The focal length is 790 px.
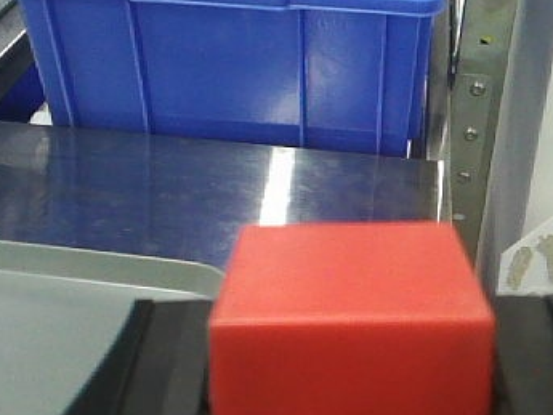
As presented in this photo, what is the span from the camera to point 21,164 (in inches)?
24.46

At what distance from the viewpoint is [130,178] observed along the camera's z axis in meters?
0.604

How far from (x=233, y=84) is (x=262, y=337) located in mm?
564

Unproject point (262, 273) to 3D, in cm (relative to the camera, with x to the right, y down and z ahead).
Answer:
(-0.2, 0.8, 9.8)

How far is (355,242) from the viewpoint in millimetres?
104

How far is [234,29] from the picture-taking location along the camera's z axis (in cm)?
60.5

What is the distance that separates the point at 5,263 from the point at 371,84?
0.293m

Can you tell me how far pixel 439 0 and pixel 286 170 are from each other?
0.567 ft

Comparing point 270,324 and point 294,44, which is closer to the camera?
point 270,324

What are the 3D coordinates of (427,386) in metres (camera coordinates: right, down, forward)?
(0.017, 0.020, 0.090)

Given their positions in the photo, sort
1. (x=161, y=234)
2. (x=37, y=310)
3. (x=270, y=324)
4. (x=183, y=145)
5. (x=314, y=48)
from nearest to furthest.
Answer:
(x=270, y=324) → (x=37, y=310) → (x=161, y=234) → (x=314, y=48) → (x=183, y=145)

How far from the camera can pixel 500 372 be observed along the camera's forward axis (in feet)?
0.301

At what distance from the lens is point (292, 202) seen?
1.885 feet

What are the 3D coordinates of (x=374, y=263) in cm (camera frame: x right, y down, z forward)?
(1.2, 0.7, 9.8)

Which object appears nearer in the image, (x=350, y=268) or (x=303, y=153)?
(x=350, y=268)

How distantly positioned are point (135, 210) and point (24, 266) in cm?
9.5

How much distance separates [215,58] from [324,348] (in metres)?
0.557

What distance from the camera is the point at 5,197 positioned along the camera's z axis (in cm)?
58.1

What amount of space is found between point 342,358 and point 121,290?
40.5 cm

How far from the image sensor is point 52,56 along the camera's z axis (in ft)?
2.130

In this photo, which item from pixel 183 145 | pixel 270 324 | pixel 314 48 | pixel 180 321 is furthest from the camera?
pixel 183 145

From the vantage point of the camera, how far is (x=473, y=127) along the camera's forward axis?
2.453 feet

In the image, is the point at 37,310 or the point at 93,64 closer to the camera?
the point at 37,310
